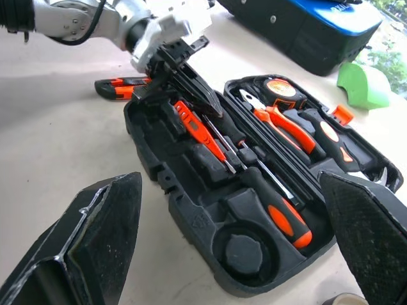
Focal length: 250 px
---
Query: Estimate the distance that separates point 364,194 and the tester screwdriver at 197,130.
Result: ~23.1 cm
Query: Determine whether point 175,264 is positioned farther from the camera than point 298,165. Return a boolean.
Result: false
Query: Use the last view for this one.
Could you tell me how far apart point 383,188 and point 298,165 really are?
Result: ~22.1 cm
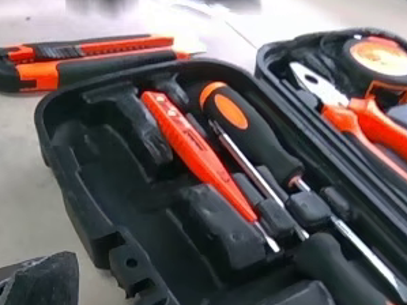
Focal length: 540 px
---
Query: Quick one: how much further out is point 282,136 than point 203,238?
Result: ~6.0 cm
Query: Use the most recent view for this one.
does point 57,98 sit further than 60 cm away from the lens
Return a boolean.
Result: false
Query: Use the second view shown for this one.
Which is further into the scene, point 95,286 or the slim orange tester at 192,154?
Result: the slim orange tester at 192,154
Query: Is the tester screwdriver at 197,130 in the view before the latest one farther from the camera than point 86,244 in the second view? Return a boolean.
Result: true
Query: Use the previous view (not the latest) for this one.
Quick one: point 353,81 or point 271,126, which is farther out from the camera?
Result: point 353,81
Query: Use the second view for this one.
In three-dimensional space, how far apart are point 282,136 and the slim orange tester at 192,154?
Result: ~6.1 cm
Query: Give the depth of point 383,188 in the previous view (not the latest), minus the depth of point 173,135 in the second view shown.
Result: -22.1 cm
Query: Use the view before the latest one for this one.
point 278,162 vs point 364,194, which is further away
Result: point 278,162
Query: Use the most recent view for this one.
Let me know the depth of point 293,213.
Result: ~27.0 cm
